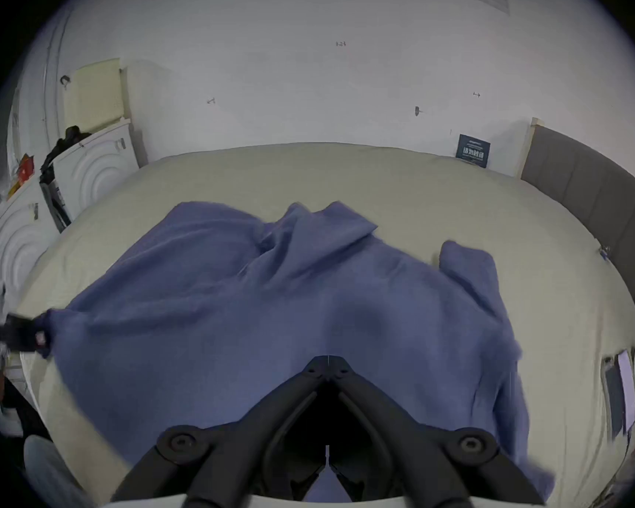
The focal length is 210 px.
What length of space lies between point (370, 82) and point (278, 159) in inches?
21.35

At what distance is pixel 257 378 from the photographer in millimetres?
154

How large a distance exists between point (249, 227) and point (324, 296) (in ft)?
0.548

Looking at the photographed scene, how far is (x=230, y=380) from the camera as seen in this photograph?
15.5 centimetres

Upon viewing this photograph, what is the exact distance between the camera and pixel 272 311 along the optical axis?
0.199 metres

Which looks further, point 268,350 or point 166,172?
point 166,172

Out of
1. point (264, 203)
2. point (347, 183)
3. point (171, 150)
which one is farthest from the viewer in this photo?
point (171, 150)

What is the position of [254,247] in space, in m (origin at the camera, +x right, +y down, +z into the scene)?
(-0.085, -0.009, 0.277)

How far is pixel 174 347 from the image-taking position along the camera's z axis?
0.585 feet

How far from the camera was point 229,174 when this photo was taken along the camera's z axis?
0.529 m

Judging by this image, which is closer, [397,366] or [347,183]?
[397,366]

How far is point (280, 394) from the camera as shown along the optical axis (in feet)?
0.228

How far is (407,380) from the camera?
14.1 centimetres

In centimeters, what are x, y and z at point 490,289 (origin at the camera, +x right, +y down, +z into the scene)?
(20.8, 4.0, 19.4)

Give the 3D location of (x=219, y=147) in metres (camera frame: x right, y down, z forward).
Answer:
(-0.534, -0.574, 0.970)

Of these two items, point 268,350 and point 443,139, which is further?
point 443,139

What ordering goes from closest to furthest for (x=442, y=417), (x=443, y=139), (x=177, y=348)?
1. (x=442, y=417)
2. (x=177, y=348)
3. (x=443, y=139)

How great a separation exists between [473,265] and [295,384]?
262 mm

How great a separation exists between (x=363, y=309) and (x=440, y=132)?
95.8 centimetres

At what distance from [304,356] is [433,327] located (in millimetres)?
125

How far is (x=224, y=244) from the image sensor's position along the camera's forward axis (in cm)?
28.0

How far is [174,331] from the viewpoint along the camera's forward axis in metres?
0.190

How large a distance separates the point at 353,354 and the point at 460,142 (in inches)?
41.02
